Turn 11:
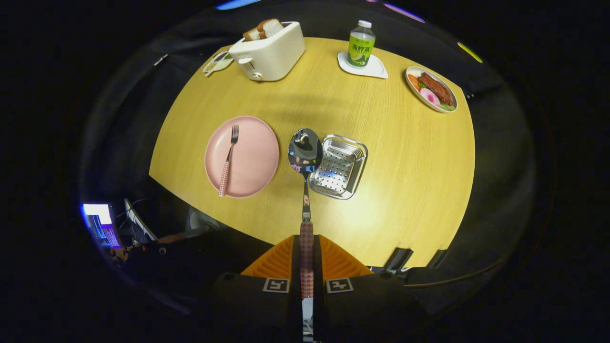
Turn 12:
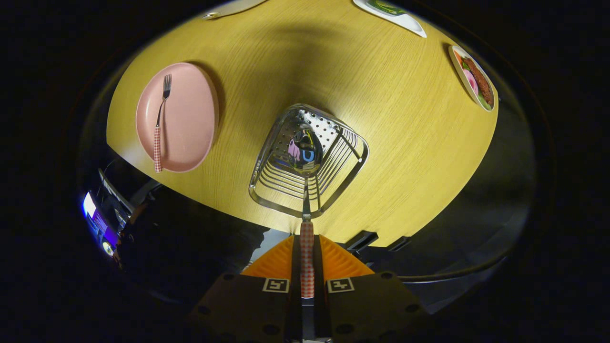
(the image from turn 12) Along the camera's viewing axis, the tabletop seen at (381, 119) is 18.5 cm out.
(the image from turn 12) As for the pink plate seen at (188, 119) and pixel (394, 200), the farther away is pixel (394, 200).
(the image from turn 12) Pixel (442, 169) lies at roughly 23.4 cm from the camera.
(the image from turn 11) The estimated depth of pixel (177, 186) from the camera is 38.0 cm.
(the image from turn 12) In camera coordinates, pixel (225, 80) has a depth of 15.0 cm.
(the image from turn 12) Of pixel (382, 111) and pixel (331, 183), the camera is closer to pixel (382, 111).
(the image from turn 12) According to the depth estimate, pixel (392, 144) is 20.7 cm from the camera.
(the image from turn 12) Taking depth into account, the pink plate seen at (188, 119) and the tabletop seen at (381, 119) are 28.9 cm apart.
